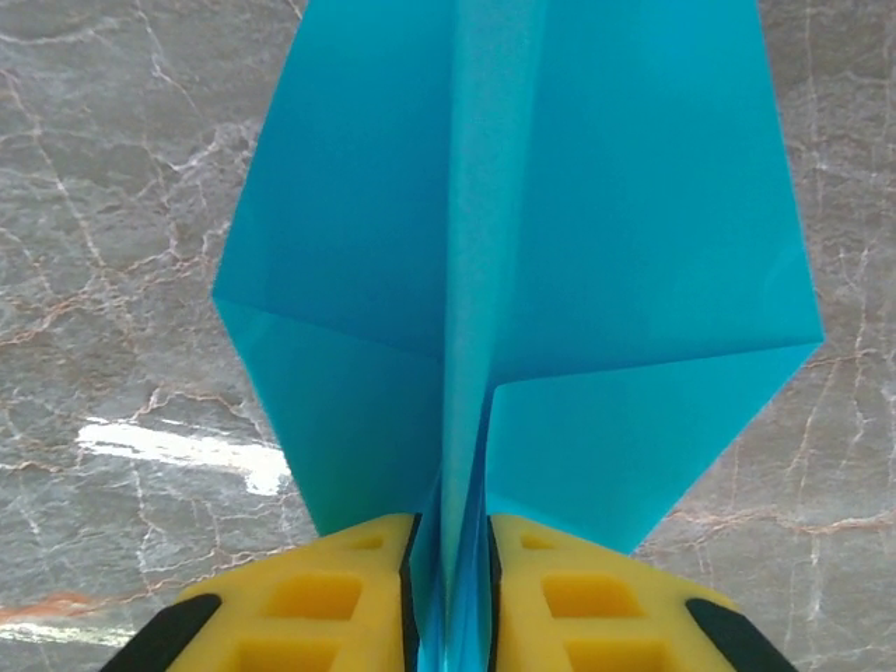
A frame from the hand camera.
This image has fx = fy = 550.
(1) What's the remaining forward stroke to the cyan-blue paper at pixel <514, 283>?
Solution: 2.5 cm.
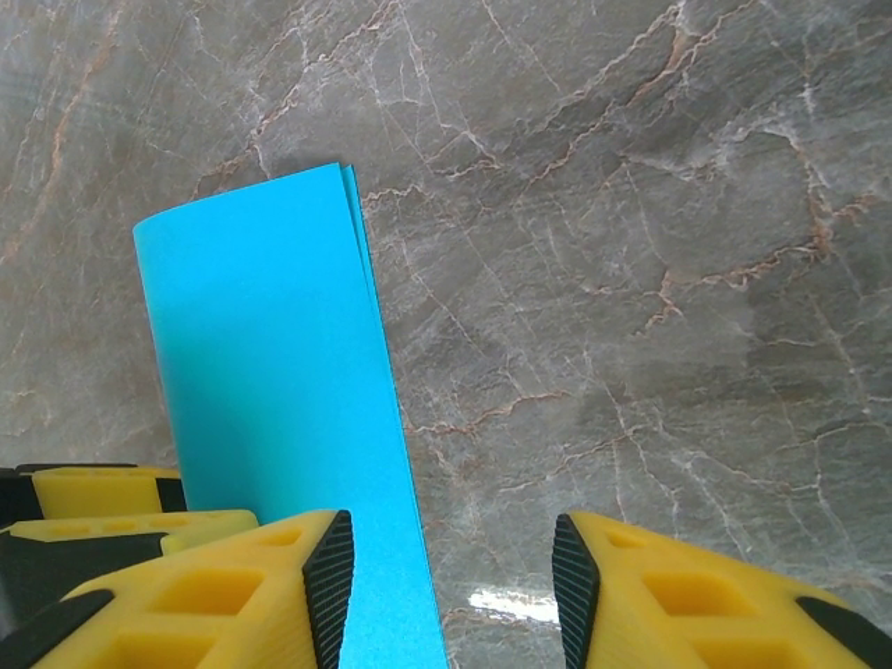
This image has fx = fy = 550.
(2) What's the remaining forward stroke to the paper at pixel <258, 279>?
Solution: 9.9 cm.
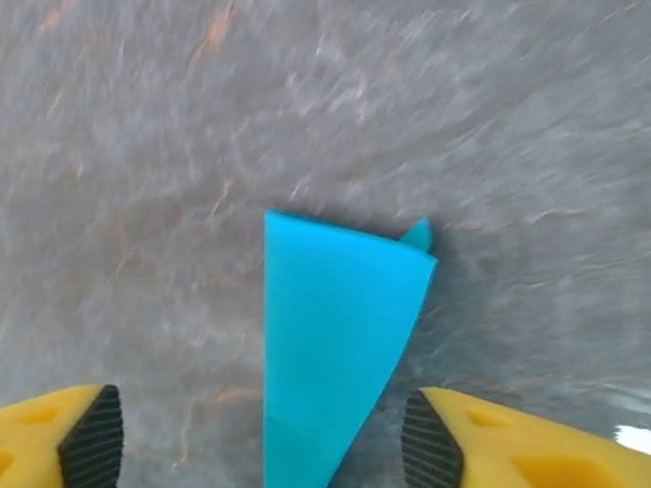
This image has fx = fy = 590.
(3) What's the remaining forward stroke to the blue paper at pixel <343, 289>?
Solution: 12.2 cm.
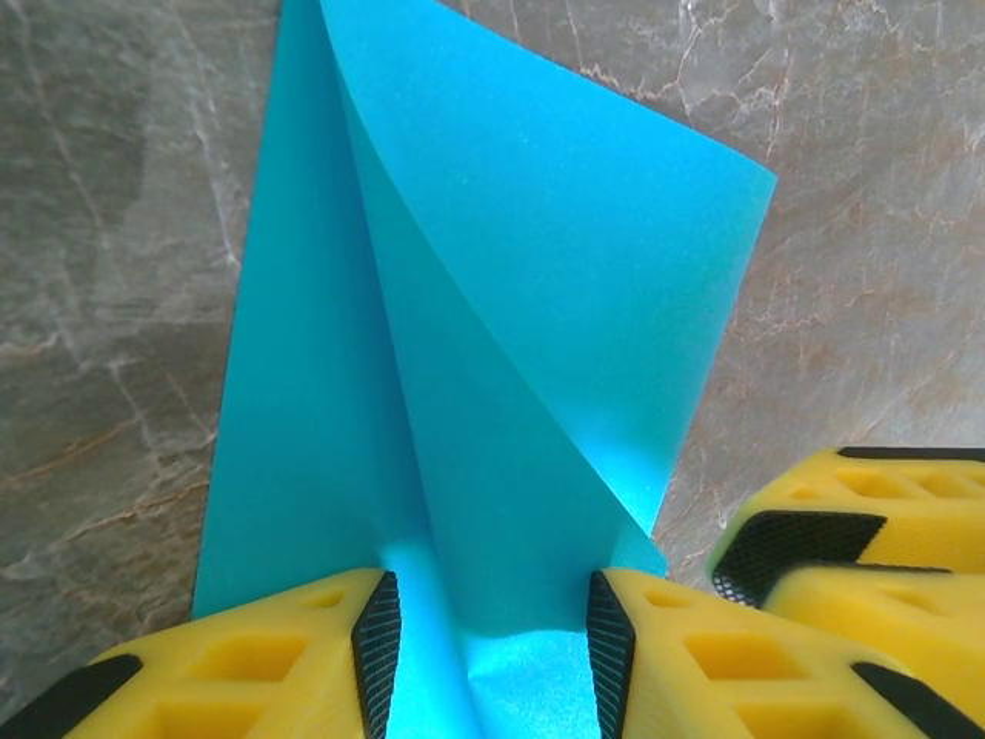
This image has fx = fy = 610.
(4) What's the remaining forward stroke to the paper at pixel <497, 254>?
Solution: 1.5 cm.
